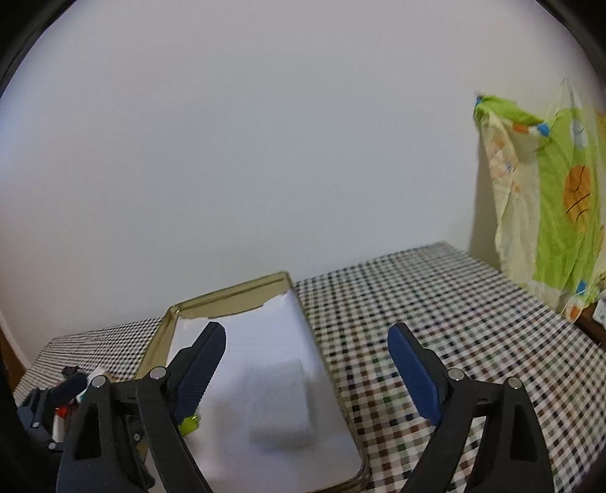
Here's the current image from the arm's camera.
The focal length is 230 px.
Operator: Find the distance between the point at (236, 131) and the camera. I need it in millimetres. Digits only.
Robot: 310
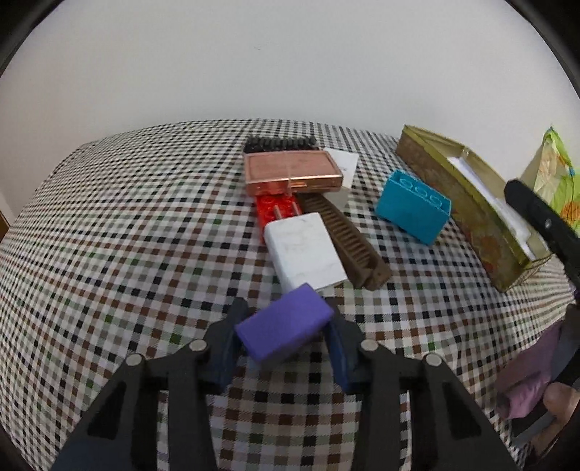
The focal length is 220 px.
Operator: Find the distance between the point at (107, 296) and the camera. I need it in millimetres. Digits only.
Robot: 116
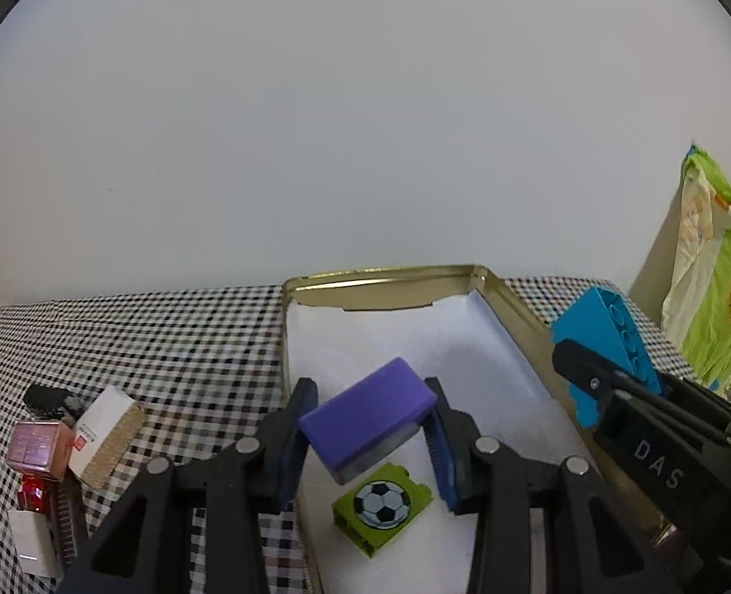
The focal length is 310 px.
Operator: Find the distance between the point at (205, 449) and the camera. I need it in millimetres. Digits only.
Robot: 167
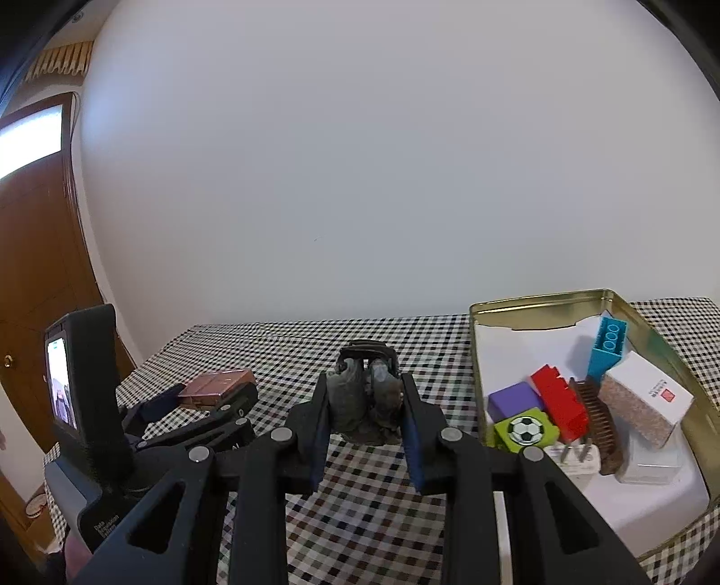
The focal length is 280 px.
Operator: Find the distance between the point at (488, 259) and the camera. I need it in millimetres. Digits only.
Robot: 357
